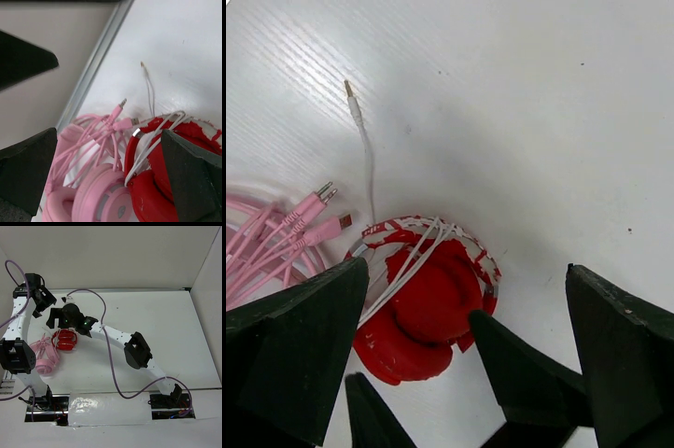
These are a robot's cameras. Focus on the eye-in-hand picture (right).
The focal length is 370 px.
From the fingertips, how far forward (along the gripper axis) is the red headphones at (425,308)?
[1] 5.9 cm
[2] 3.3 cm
[1] 5.9 cm
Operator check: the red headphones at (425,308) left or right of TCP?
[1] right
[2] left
[2] left
